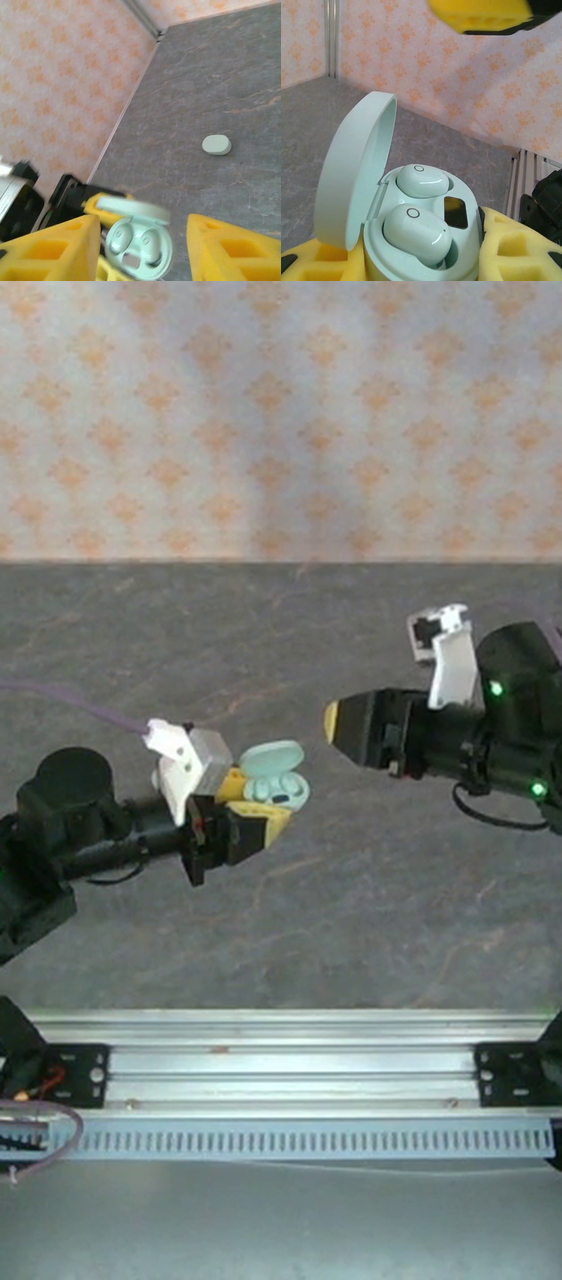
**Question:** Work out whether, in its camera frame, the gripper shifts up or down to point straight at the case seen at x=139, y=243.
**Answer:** Down.

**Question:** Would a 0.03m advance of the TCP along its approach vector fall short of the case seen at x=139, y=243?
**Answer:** Yes.

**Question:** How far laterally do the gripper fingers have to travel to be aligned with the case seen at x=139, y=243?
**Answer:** 0.003m left.

